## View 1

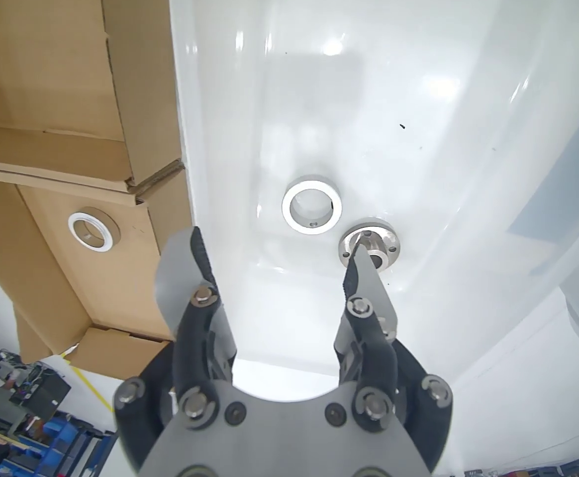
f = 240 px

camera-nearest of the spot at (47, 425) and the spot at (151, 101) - the spot at (151, 101)
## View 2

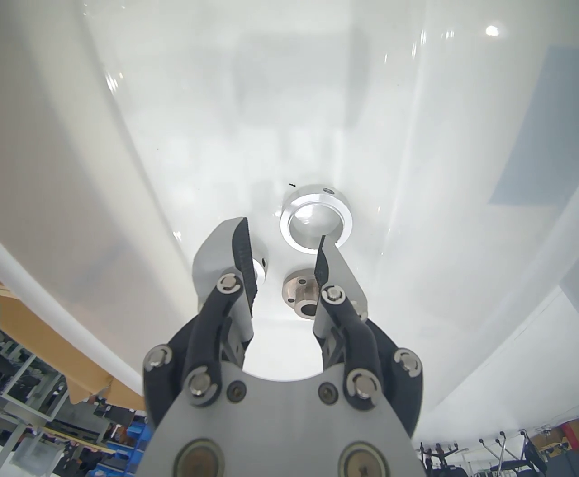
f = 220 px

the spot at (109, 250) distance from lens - 17.8cm
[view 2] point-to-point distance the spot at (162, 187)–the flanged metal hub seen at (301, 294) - 14.0cm
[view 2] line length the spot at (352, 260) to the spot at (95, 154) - 21.2cm
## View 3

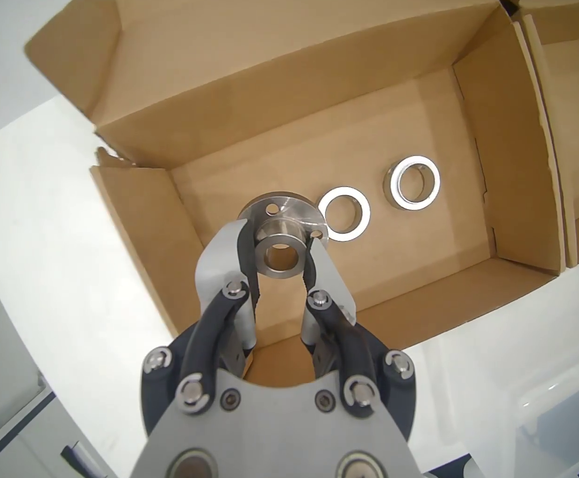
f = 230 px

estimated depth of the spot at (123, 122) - 14.1cm
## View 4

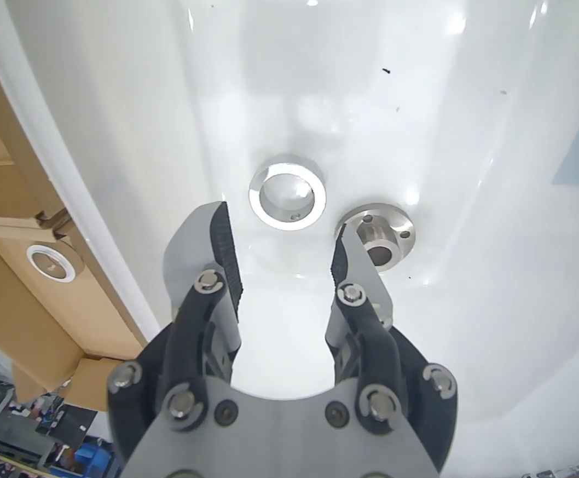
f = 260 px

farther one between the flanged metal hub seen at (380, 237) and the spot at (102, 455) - the spot at (102, 455)
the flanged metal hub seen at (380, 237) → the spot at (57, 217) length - 19.5cm
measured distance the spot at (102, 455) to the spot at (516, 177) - 623.9cm
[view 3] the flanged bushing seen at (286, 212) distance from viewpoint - 12.7cm
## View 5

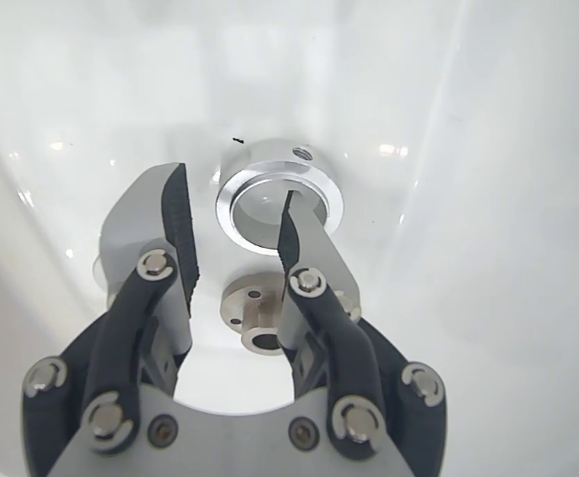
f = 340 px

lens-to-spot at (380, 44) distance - 10.3cm
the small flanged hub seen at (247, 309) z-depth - 18.0cm
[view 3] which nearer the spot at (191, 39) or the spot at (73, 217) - the spot at (191, 39)
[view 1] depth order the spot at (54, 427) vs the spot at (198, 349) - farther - the spot at (54, 427)
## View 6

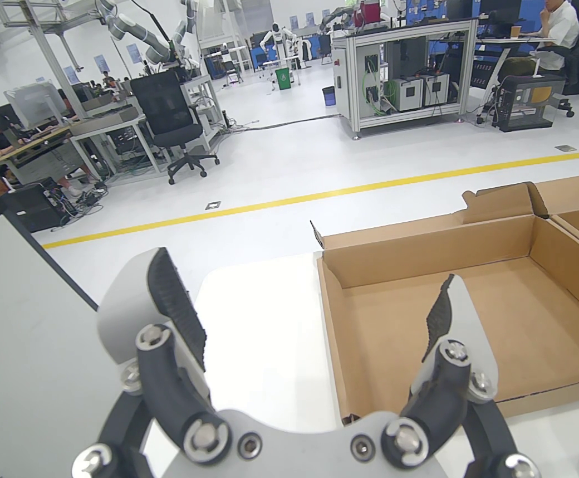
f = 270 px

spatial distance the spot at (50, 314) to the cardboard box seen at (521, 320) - 72.1cm
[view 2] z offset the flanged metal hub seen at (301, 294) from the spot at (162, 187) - 3.0cm
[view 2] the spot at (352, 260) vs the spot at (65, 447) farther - the spot at (65, 447)
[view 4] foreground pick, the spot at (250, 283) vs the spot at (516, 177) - the spot at (516, 177)
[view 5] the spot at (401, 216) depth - 15.6cm
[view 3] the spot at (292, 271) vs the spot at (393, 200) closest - the spot at (292, 271)
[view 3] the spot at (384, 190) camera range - 22.0cm
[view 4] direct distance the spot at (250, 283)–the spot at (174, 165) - 12.1cm
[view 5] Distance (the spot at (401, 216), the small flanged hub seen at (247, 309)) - 8.9cm
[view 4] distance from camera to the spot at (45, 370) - 34.0cm
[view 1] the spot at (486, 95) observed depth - 15.3cm
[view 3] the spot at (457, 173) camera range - 22.7cm
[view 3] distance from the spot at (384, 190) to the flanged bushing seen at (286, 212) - 13.6cm
